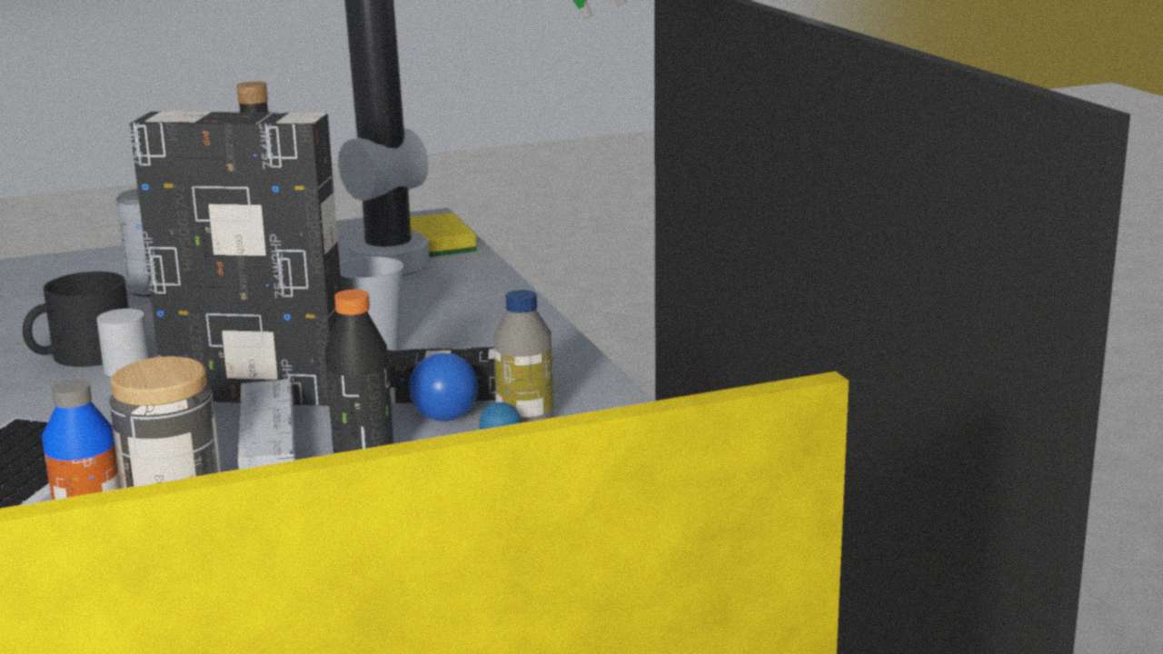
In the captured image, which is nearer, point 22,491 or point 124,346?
point 22,491

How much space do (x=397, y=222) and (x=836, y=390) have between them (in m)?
0.878

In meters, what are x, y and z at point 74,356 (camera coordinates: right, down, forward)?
(-0.545, 0.032, 1.655)

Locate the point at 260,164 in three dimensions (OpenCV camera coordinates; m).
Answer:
(-0.305, -0.154, 1.465)

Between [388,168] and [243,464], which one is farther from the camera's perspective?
[388,168]

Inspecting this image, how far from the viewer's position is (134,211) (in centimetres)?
183.2

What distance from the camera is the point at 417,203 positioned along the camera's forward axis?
5586mm

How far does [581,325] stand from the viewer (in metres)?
4.348

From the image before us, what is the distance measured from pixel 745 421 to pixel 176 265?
64.4 cm

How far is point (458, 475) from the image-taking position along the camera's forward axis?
1087 millimetres

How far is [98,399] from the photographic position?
5.163ft

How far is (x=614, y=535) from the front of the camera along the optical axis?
114.9cm

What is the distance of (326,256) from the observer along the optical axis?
1.501 meters

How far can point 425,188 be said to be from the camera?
577.3cm

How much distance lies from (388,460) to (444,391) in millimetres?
402

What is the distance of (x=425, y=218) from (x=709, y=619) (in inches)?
39.55

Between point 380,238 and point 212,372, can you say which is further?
point 380,238

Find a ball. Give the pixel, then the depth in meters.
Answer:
[443,387], 1.466 meters
